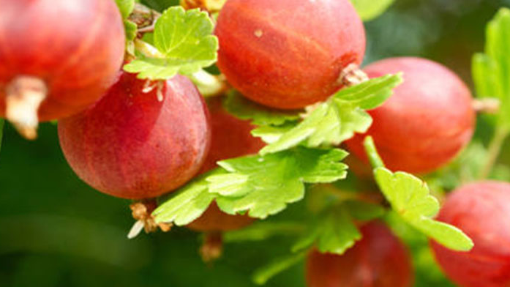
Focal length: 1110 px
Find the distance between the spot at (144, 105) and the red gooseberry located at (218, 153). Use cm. 1.8 centimetres.
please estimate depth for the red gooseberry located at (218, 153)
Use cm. 14.3 centimetres.
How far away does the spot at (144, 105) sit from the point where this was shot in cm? 12.7 centimetres.
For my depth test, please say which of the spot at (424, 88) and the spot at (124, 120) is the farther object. The spot at (424, 88).
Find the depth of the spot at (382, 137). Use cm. 14.7 centimetres.
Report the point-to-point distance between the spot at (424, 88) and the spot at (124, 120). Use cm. 4.3 centimetres.
